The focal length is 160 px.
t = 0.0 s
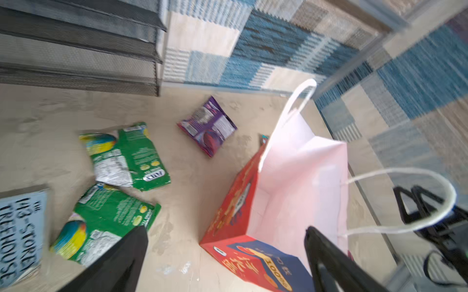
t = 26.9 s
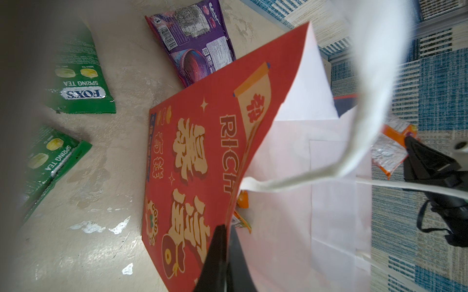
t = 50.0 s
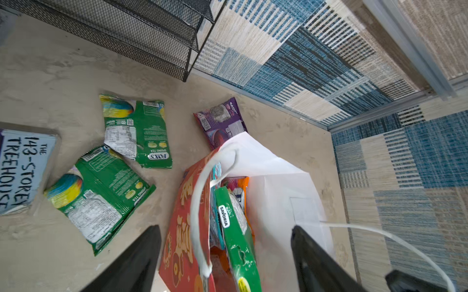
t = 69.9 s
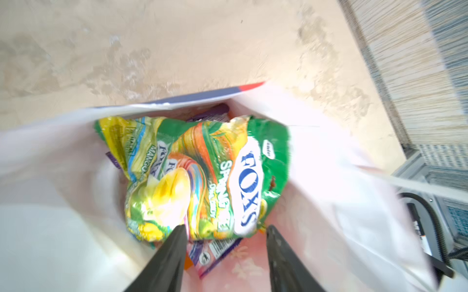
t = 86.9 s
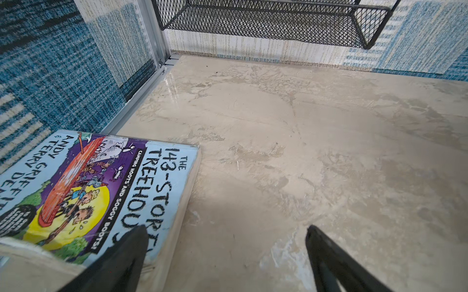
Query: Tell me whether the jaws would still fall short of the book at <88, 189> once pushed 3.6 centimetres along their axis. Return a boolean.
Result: true
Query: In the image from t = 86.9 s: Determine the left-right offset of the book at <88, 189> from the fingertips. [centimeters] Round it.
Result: 13 centimetres left
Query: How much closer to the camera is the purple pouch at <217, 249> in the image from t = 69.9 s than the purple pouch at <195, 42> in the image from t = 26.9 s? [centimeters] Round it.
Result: 13 centimetres
